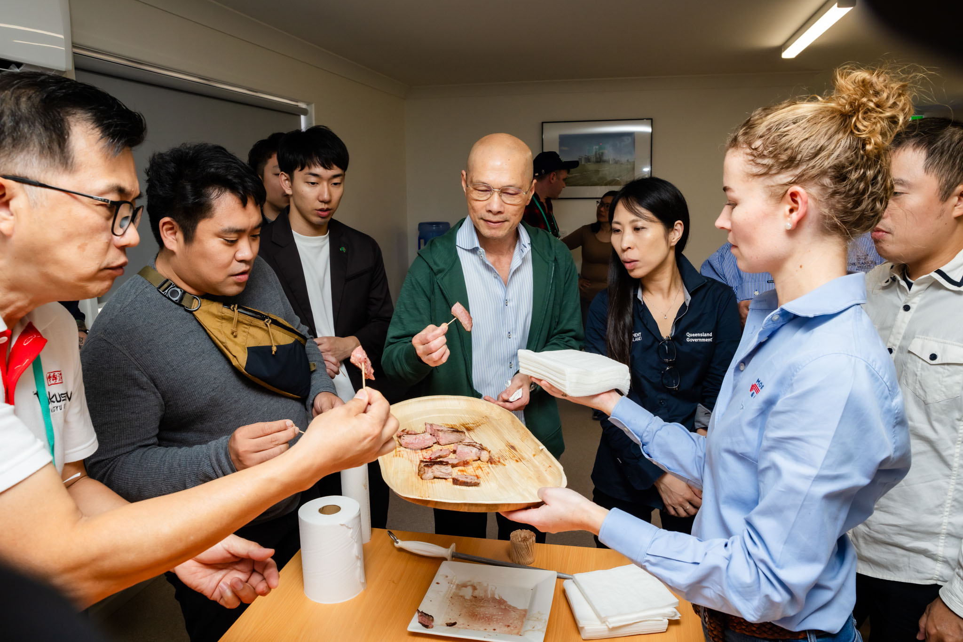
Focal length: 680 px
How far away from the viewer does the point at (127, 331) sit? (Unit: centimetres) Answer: Close to 125 cm.
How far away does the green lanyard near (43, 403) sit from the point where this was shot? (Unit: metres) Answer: Somewhere near 0.94 m.
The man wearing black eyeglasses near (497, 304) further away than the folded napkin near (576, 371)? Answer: yes
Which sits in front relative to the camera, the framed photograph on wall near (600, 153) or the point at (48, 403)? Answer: Looks like the point at (48, 403).
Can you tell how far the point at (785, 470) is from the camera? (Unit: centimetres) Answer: I'd estimate 87 cm.
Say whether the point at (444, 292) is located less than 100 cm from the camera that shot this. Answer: no
